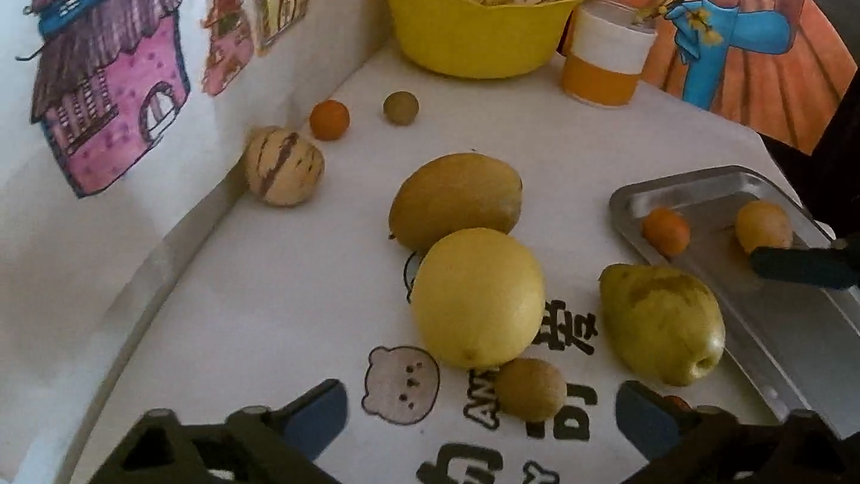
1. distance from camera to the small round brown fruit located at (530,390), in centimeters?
17.1 cm
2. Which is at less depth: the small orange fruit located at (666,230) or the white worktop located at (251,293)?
the white worktop
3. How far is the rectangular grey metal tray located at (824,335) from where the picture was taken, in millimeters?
242 mm
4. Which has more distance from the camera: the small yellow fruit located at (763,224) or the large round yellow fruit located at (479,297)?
the small yellow fruit
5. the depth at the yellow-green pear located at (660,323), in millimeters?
177 mm
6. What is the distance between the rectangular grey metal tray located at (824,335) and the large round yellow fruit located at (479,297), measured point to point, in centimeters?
25.9 cm
